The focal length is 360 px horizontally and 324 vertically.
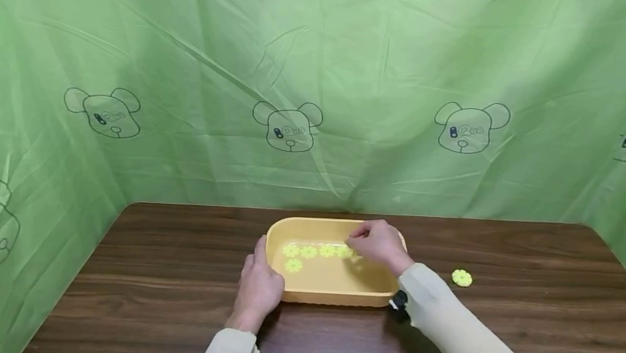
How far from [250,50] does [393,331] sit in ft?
1.736

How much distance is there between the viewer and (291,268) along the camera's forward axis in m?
0.658

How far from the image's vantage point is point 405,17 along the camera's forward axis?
0.488 metres

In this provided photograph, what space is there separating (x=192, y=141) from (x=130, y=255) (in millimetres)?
267

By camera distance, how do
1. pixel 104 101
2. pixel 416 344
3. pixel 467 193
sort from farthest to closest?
pixel 467 193
pixel 104 101
pixel 416 344

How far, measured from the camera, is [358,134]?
0.636m

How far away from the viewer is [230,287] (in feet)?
2.110

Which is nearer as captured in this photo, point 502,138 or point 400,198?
point 502,138

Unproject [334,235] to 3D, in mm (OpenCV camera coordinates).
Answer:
(41, 125, 706)

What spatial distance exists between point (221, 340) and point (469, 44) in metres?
0.550

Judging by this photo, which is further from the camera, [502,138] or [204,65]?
[502,138]

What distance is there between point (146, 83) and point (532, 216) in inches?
31.49

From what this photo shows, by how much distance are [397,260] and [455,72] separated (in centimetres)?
32.3

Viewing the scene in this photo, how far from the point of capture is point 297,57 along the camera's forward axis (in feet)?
1.821

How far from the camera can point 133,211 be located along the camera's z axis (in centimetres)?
77.2

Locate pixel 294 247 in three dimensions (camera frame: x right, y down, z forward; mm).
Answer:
(-35, 148, 691)

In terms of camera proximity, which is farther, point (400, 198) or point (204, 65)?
point (400, 198)

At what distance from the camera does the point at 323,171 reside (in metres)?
0.706

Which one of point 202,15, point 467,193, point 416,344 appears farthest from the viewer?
point 467,193

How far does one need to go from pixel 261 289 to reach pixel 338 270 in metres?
0.177

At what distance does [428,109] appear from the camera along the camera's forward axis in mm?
587

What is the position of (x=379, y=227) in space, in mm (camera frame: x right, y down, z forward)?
(107, 91, 589)

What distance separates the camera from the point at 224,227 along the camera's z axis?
2.485ft
